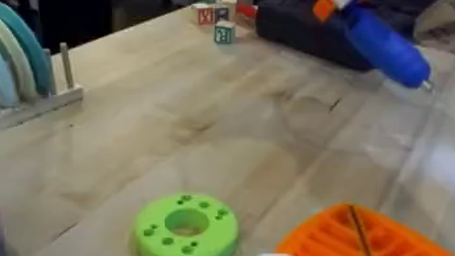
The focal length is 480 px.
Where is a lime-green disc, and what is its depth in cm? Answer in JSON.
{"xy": [187, 223], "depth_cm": 42.5}
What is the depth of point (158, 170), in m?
0.505
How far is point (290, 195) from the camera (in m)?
0.487
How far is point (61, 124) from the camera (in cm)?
57.0
